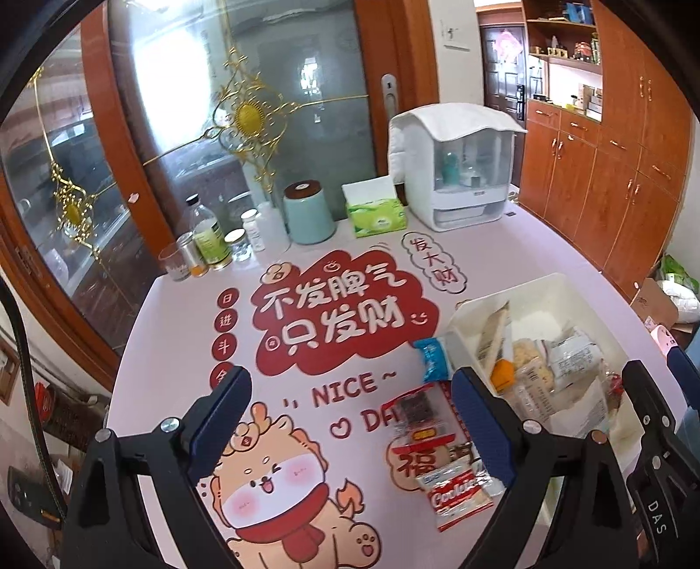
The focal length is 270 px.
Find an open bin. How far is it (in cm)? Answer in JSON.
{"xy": [542, 285], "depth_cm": 35.9}
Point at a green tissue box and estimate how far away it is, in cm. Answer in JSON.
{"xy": [376, 217], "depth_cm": 60.7}
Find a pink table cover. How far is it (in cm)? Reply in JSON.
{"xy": [184, 333], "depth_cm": 49.1}
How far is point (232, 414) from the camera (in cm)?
8.9
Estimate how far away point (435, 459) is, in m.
0.280
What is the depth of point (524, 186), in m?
1.809
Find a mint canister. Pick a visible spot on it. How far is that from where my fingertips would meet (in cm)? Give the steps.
Where the fingertips would meet: pixel (347, 367), depth ≈ 13.1 cm
Mint canister: pixel (309, 212), depth ≈ 58.8 cm
Ahead = object depth − fingertip depth = 58.8 − 13.1 = 45.7 cm
Right of the fingertips ≈ -8.9 cm
Down from the fingertips ≈ -22.6 cm
Total distance = √(ahead² + right² + down²) = √(45.7² + (-8.9)² + (-22.6)²) = 51.8 cm
